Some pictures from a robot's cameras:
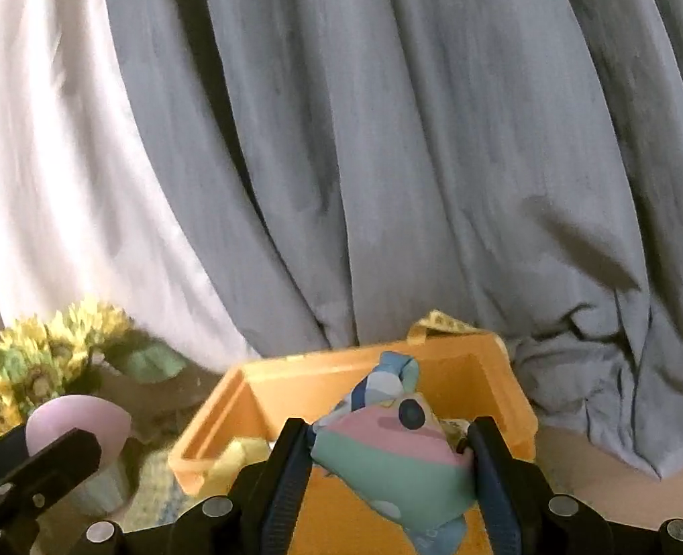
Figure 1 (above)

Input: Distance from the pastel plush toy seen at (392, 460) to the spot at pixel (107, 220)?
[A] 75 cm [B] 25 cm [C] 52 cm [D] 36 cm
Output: C
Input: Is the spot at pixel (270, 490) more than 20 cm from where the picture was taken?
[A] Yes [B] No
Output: B
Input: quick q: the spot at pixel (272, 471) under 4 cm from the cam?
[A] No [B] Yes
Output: A
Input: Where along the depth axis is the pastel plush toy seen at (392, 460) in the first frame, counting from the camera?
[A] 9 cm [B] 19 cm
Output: A
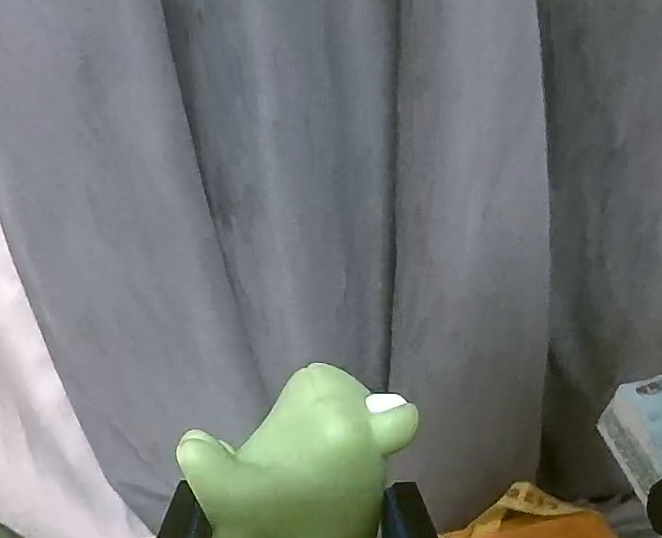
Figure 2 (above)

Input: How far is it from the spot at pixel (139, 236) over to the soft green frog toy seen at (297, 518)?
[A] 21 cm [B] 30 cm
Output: A
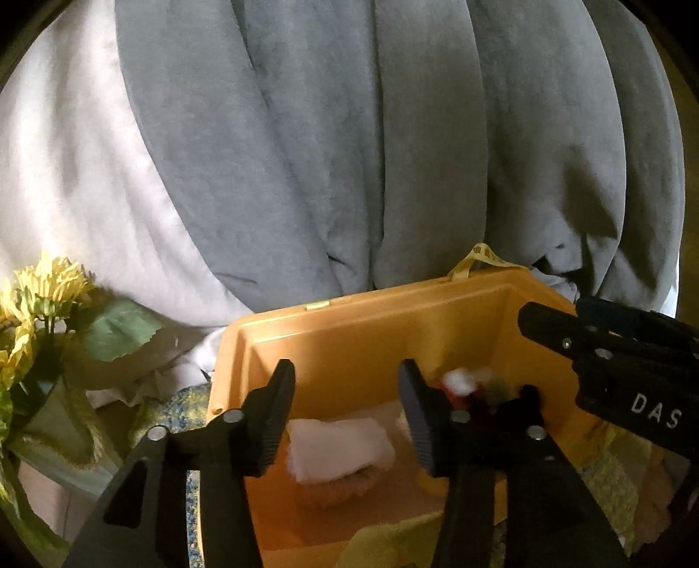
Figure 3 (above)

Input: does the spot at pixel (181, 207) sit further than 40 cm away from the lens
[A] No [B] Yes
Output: A
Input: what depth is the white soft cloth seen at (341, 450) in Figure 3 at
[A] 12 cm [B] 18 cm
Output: B
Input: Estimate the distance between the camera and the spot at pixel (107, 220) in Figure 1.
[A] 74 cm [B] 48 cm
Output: B
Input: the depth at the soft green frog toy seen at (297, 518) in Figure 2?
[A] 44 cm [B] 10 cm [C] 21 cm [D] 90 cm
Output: B
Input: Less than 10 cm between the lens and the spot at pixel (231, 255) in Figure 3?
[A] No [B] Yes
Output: A
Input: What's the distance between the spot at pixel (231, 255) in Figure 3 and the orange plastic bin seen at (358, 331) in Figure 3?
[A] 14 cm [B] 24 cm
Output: A
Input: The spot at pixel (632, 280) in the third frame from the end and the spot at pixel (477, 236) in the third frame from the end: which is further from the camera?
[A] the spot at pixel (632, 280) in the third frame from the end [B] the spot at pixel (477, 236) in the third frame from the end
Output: B
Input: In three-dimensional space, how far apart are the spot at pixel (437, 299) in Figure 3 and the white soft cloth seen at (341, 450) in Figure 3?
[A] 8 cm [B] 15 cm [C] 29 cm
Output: B
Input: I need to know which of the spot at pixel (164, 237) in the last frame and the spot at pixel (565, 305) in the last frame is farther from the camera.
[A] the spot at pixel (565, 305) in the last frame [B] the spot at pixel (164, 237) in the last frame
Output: B
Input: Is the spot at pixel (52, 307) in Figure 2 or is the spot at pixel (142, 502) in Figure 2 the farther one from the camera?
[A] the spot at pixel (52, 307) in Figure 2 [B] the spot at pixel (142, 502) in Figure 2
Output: B
